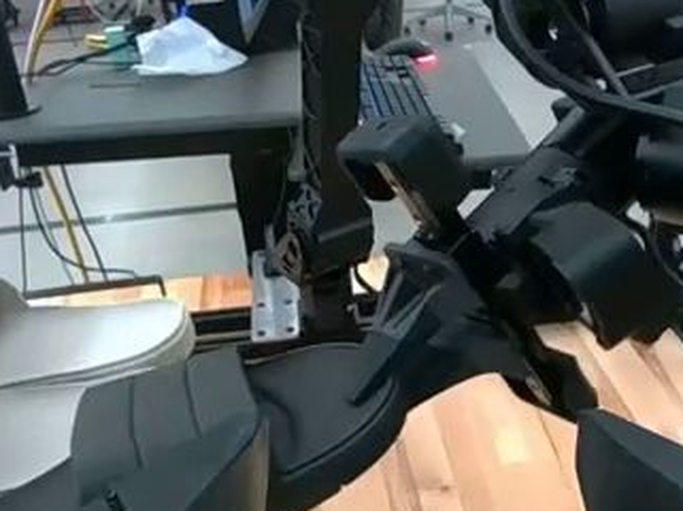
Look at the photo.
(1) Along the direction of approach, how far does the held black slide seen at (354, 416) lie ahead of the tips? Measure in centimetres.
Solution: 17.9
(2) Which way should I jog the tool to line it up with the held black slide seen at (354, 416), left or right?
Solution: left
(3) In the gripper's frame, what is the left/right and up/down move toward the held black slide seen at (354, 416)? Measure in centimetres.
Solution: 1.4 left and 9.1 down
